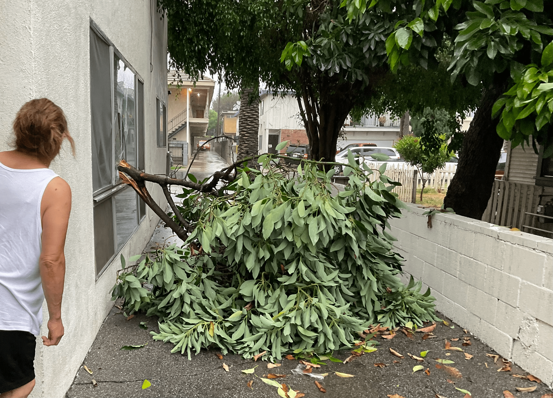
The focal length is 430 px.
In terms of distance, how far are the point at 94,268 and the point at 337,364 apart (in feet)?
7.06

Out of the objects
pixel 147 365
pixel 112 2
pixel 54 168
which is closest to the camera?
pixel 54 168

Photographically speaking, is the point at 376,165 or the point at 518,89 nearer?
the point at 518,89

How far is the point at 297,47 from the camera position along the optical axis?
5430 millimetres

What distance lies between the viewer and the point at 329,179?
4.34m

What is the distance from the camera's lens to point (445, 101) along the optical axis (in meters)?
9.96

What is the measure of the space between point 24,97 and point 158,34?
7.16m

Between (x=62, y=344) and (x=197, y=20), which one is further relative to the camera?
(x=197, y=20)

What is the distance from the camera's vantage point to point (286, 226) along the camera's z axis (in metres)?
3.78

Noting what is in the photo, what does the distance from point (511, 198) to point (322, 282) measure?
24.2 ft

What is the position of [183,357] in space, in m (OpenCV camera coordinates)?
(-0.74, 1.28, 3.50)

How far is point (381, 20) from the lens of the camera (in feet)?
16.0

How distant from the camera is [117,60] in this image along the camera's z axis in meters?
4.82

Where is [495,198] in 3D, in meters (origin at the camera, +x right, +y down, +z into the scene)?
(5.06, -0.01, 10.04)

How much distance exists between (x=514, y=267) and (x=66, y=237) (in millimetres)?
3421

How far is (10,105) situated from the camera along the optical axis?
7.79 ft

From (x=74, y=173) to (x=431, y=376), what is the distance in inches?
120

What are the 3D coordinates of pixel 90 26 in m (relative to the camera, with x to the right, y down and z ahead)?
(-1.55, -1.44, 3.62)

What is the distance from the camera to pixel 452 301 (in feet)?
14.5

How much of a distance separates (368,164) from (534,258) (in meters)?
17.9

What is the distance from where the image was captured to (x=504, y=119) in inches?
122

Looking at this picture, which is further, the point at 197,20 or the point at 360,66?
the point at 197,20

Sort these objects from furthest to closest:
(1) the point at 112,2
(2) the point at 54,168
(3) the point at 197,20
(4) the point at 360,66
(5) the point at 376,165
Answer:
(5) the point at 376,165
(3) the point at 197,20
(4) the point at 360,66
(1) the point at 112,2
(2) the point at 54,168
